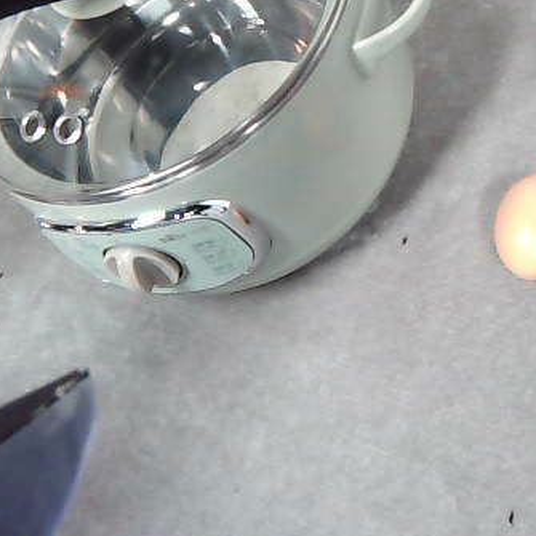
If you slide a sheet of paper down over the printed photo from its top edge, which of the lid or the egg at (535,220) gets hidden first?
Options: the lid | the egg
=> the lid
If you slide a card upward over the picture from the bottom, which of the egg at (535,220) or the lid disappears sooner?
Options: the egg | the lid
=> the egg
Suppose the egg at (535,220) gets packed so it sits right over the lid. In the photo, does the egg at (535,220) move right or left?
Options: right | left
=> left
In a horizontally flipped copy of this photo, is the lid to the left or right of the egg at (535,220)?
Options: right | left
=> right
